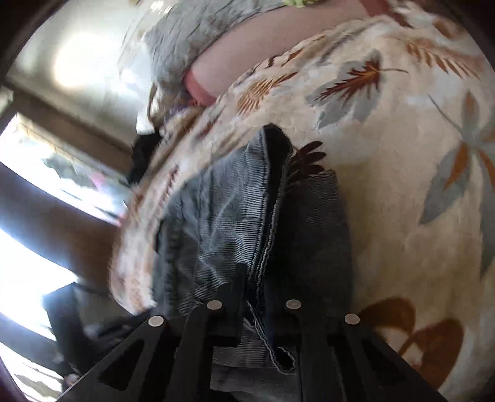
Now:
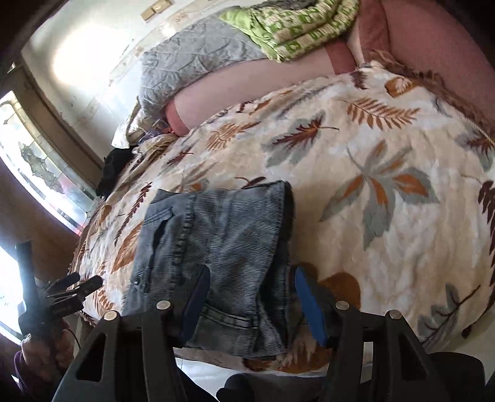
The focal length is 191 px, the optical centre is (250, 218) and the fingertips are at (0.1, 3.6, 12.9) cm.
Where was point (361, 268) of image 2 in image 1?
[472, 311]
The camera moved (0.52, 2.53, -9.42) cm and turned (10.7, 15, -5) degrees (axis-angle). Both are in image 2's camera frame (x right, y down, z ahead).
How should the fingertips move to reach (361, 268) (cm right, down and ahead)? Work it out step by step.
Match in image 1: (472, 311)
Lens distortion: too large to triangulate
Depth: about 14.9 cm
Right of the camera: about 10.2 cm
Down from the camera: about 4.6 cm
Offset = (right, down, depth) - fingertips = (10.2, 4.6, 14.9) - (0.1, 3.6, 12.9) = (10.1, 1.0, 2.0) cm
Would closing now pinch that exact spot? no
